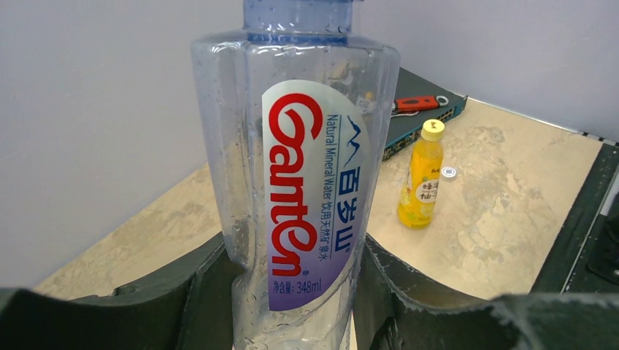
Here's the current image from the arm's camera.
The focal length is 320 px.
Operator: Which lies at the greater depth: the spot at column 588, row 168 or the spot at column 430, row 274?
Robot: the spot at column 588, row 168
Operator: Please tell me the depth of the spot at column 589, row 25 as seen from the camera.
Robot: 0.617 metres
Operator: What is the true 3D distance from the spot at column 474, row 146 to the spot at column 588, row 168?
Robot: 0.216 metres
Operator: Between the spot at column 34, row 76 and the spot at column 402, row 152, which is at greater depth?
Robot: the spot at column 402, row 152
Operator: how far is it the spot at column 589, row 25 to the spot at column 155, row 130
Robot: 0.905 metres
Operator: how far is the spot at column 430, row 274 from the spot at column 402, row 152 in real life
Robot: 0.297 metres
Operator: Quick one: depth of the spot at column 155, row 130?
Robot: 0.665 metres
Operator: Depth estimate for the spot at column 474, row 146, please.
Robot: 0.711 metres
